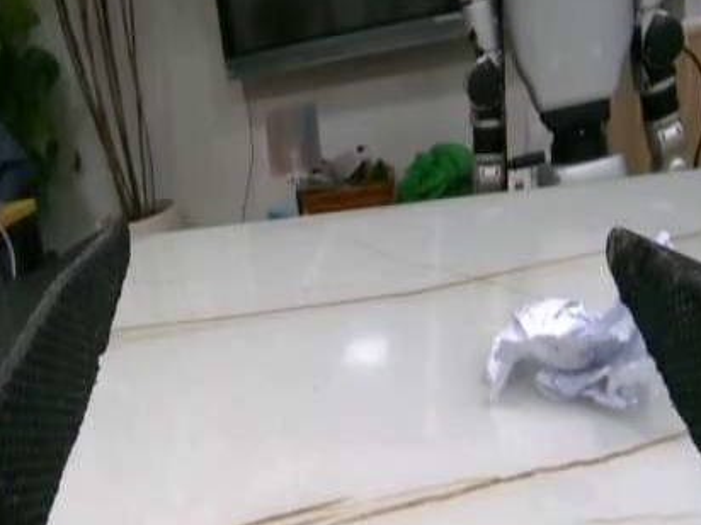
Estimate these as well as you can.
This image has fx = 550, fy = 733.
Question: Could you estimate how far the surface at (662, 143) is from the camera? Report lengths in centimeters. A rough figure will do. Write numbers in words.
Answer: one hundred two centimetres

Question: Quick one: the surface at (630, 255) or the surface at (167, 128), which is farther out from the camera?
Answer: the surface at (167, 128)

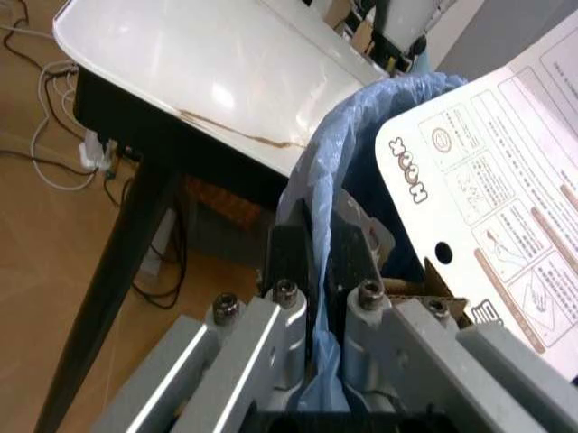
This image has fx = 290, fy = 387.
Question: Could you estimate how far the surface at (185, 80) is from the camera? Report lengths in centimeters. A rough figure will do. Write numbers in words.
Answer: twenty-seven centimetres

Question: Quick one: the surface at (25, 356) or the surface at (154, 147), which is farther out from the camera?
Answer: the surface at (25, 356)

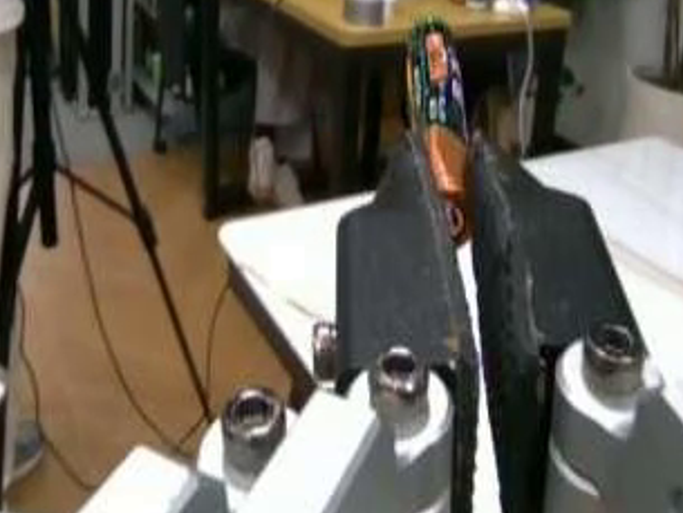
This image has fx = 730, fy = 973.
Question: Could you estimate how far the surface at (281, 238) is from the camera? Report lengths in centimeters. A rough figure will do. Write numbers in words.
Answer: eighty-six centimetres

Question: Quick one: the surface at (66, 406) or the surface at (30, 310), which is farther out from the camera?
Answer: the surface at (30, 310)

